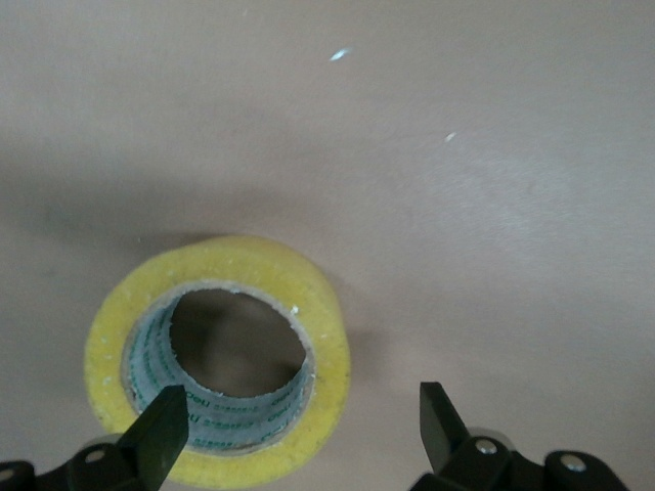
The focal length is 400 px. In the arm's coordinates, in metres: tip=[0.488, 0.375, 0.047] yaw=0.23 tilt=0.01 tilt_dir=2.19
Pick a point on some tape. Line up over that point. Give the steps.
Tape: at (247, 442)
Where the gripper would land: (304, 384)
Offset right in the picture ≈ -0.027 m
Offset up in the picture ≈ -0.031 m
Picture right, in the arm's axes = (cos(yaw), sin(yaw)) = (cos(0.23), sin(0.23)) = (0.974, 0.228)
Picture up, in the arm's axes = (-sin(yaw), cos(yaw)) = (-0.228, 0.974)
Move = offset right × picture right + offset up × picture up = -0.027 × (0.974, 0.228) + (-0.031) × (-0.228, 0.974) = (-0.019, -0.036) m
Goal = tip + move = (0.488, 0.375) + (-0.019, -0.036) = (0.469, 0.339) m
Distance to move = √((-0.019)² + (-0.036)²) = 0.041 m
Lined up to begin with (within 0.02 m)? 0.041 ≥ 0.02, so no
